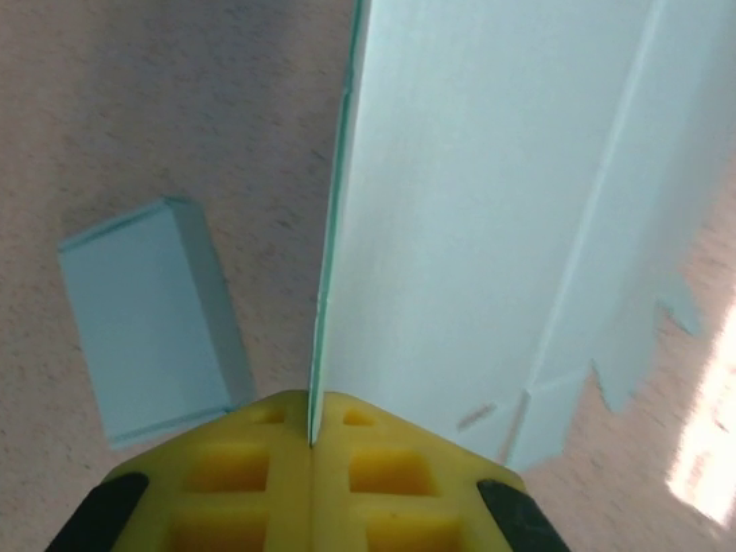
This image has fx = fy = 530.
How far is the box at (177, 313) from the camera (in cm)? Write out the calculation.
Physical size ≈ 11.1 cm
Opposite edges: (81, 341), (230, 298)
Size in pixels = √((230 - 81)² + (341 - 298)²) = 155 px
Distance = focal length × physical size / size in pixels = 530 × 11.1 / 155 = 38.0 cm
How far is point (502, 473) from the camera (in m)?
0.064
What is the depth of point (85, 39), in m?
0.444
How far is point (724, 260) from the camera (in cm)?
29.9
